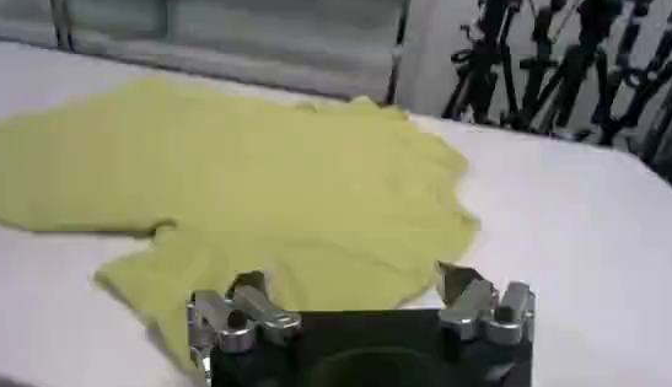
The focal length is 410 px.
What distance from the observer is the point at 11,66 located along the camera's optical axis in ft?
1.74

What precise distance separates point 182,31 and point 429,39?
2.776 feet

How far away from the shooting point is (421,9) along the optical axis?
1.41m

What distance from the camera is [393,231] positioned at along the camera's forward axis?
0.975 feet

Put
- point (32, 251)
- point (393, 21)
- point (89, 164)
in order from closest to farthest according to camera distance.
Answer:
point (32, 251)
point (89, 164)
point (393, 21)

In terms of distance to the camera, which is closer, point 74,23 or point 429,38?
point 74,23

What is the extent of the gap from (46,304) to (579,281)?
323mm

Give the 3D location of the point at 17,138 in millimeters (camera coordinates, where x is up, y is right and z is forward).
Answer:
(49, -284, 368)

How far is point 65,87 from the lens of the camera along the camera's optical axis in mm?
483

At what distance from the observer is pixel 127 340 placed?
0.663 feet

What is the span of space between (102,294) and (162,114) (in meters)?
0.27

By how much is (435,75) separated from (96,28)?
3.739 ft

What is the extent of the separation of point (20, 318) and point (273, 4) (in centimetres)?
144.5

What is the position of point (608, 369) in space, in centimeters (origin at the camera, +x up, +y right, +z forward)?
(-9.3, 14.5, 21.0)

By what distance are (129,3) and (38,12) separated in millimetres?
388

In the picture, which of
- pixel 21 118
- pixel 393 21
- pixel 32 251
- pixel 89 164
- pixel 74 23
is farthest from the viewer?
pixel 393 21

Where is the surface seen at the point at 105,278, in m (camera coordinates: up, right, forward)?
(-0.048, -0.131, 0.234)

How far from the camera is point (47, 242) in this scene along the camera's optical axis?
258mm

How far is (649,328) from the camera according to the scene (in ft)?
0.78

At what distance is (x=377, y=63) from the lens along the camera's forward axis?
1.20 metres

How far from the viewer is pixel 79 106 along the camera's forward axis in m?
0.44

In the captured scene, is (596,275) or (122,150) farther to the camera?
(122,150)

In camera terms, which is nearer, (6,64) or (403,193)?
(403,193)
